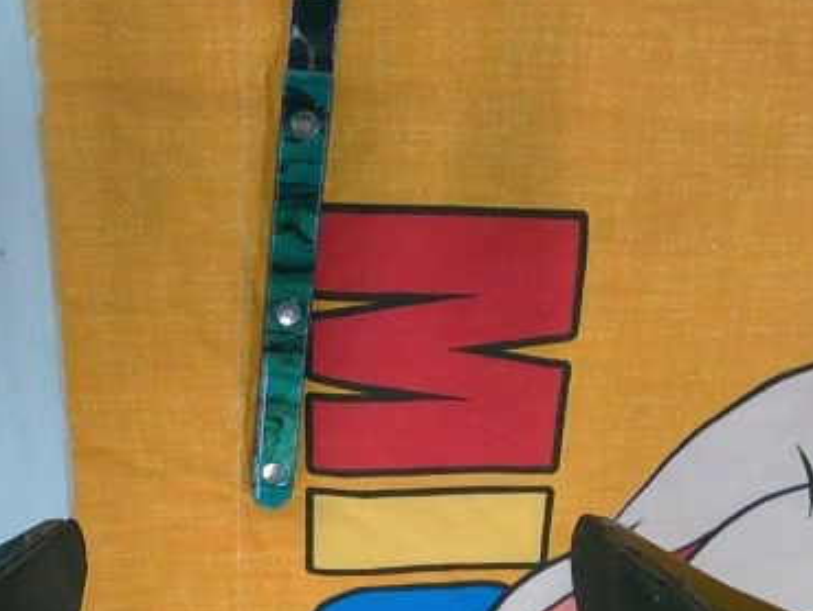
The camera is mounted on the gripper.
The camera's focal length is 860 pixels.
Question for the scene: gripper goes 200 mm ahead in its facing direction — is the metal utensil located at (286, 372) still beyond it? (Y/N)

N

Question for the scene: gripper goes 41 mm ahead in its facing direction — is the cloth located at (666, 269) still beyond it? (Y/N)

Y

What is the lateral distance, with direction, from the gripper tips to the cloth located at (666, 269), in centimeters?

In the left-right direction, the cloth located at (666, 269) is displaced from the claw by 9.2 cm right.

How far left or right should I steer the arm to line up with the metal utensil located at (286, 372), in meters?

Relative to the jaws, the side-to-side position of the metal utensil located at (286, 372) is 0.010 m left.

